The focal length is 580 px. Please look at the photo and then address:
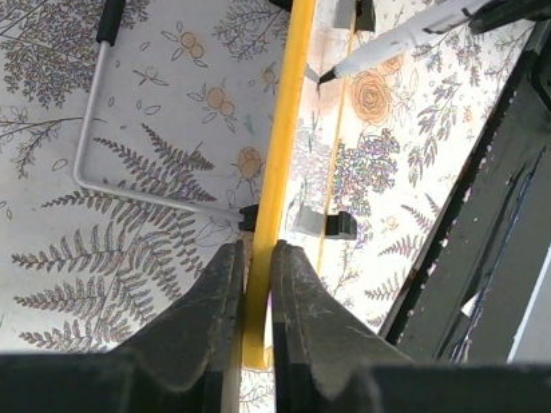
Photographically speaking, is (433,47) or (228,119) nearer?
(228,119)

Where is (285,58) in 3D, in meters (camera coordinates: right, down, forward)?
(0.003, -0.038, 0.147)

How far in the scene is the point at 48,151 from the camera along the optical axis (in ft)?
0.938

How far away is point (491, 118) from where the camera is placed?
504 millimetres

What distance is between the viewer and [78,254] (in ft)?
0.961

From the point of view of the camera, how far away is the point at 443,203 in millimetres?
455

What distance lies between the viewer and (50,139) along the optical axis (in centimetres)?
28.6

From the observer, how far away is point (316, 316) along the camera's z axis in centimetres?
9.8

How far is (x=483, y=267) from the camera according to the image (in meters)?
0.479

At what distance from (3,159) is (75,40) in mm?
72

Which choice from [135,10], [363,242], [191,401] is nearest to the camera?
[191,401]

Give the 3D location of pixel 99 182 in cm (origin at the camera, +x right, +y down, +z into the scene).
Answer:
(-9.2, -1.3, 30.0)

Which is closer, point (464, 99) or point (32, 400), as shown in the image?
point (32, 400)

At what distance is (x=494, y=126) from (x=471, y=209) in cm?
8.2

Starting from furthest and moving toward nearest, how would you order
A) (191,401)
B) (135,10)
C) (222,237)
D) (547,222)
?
(547,222), (222,237), (135,10), (191,401)

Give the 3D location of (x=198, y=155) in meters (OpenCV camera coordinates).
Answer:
(-0.045, -0.030, 0.333)

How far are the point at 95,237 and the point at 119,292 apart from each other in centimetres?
3.2

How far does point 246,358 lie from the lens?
13.3cm

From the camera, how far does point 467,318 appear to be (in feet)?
1.524

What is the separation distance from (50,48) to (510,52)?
404mm

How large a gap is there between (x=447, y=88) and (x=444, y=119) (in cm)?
2.6

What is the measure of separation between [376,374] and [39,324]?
278 millimetres

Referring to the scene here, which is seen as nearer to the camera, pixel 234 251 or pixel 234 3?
pixel 234 251
